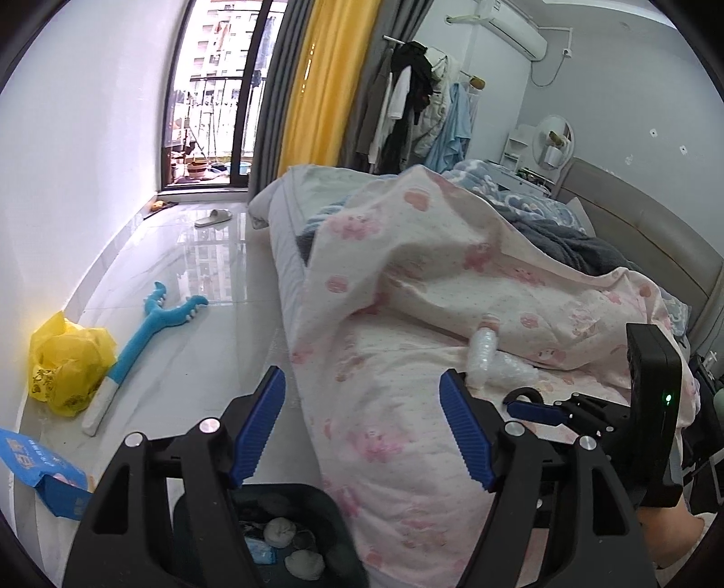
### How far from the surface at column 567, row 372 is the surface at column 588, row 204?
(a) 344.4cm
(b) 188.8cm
b

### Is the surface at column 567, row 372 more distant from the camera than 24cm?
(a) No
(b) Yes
b

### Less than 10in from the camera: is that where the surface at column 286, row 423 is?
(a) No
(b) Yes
a

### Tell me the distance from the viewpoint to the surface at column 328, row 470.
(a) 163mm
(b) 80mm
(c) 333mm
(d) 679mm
c

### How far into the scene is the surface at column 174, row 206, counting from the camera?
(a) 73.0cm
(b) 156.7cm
b

